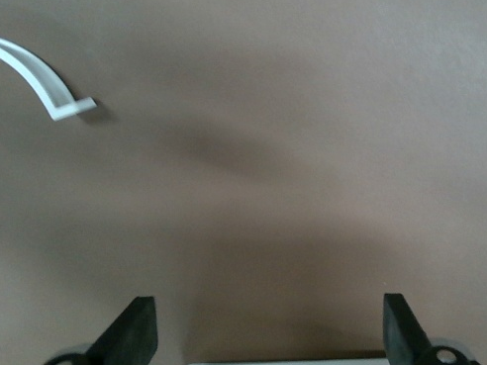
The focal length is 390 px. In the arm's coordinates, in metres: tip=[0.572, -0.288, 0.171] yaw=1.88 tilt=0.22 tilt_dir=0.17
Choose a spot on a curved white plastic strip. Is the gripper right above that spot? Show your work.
Curved white plastic strip: at (37, 79)
Spot straight below the gripper: (290, 167)
Error right in the image: about -0.192 m
Error up in the image: about 0.081 m
Image right, in the arm's axes = (cos(yaw), sin(yaw)) = (cos(1.88), sin(1.88)) = (-0.304, 0.953)
Image up, in the arm's axes = (-sin(yaw), cos(yaw)) = (-0.953, -0.304)
Move = error right * image right + error up * image up = -0.192 * (-0.304, 0.953) + 0.081 * (-0.953, -0.304) = (-0.019, -0.208) m
Target = tip + move = (0.572, -0.288) + (-0.019, -0.208) = (0.553, -0.496) m
Distance to move = sqrt((-0.019)^2 + (-0.208)^2) = 0.209 m
Lined up (within 0.02 m)? 0.209 >= 0.02, so no
